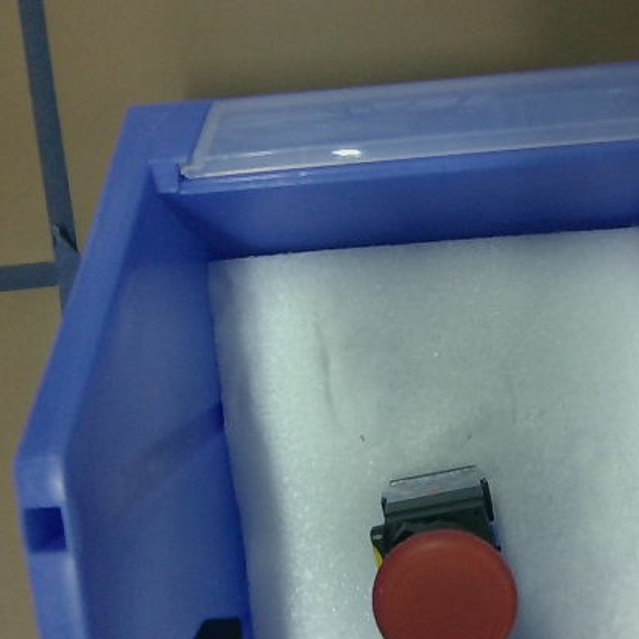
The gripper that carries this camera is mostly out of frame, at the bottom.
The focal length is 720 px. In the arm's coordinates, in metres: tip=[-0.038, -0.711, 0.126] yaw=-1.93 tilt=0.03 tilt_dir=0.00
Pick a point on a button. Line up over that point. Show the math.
Button: at (444, 597)
Where the gripper would land: (451, 588)
Error right in the image ≈ -0.002 m
Error up in the image ≈ -0.003 m
Image right, in the arm's axes = (cos(yaw), sin(yaw)) = (cos(-1.93), sin(-1.93)) = (-0.352, -0.936)
Image up, in the arm's axes = (-sin(yaw), cos(yaw)) = (0.936, -0.352)
Move = error right × image right + error up × image up = -0.002 × (-0.352, -0.936) + (-0.003) × (0.936, -0.352) = (-0.002, 0.003) m
New position = tip + move = (-0.038, -0.711) + (-0.002, 0.003) = (-0.040, -0.708) m
Distance to move = √((-0.002)² + 0.003²) = 0.004 m
Lined up before moving (within 0.02 m)? 0.004 < 0.02, so yes
